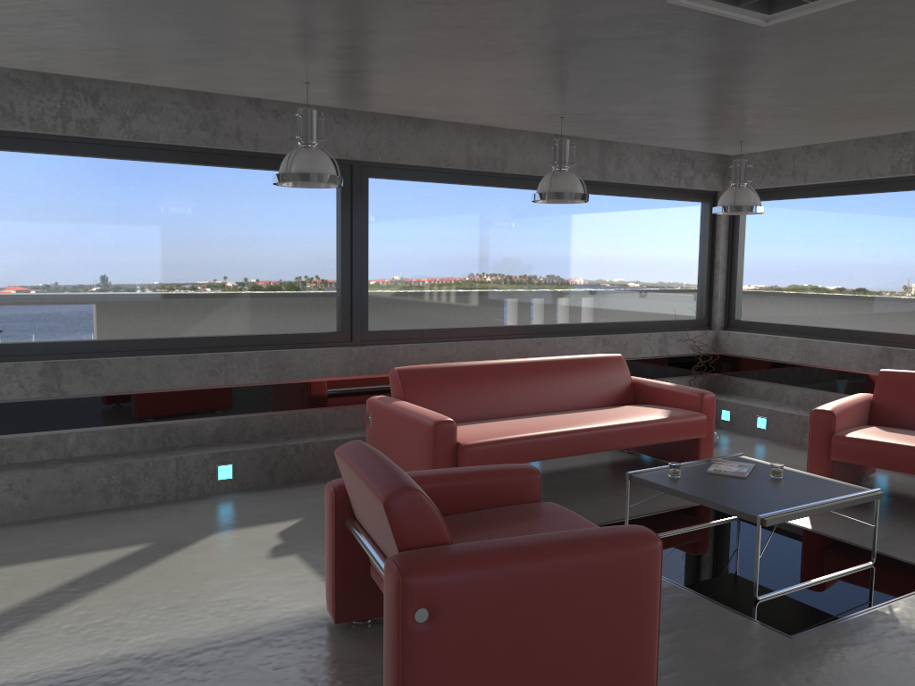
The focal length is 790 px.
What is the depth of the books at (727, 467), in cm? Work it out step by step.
Edge pixels: (710, 465), (751, 470)
True size: about 25.3 cm
Apparent size = sqrt((751 - 710)^2 + (470 - 465)^2) = 41 px
Depth = focal length * true size / apparent size = 790 * 25.3 / 41 = 487.5 cm
